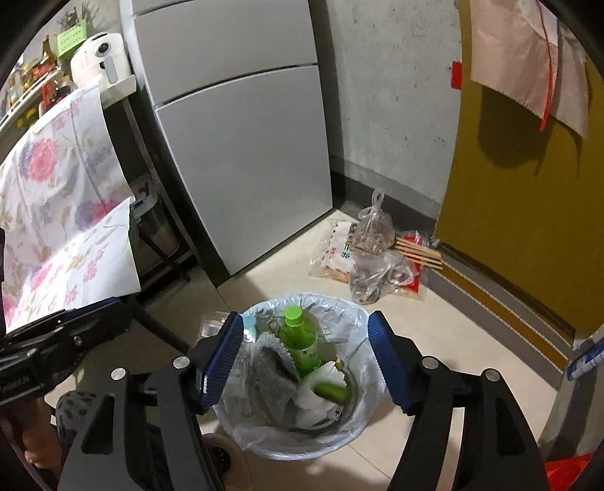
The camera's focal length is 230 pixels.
does the point at (307,260) sit further than 20 inches away from the lens
Answer: yes
does the point at (206,97) sit further than 40 inches away from the lens
Answer: no
does the point at (472,373) sit further than 7 inches away from the lens
Answer: yes
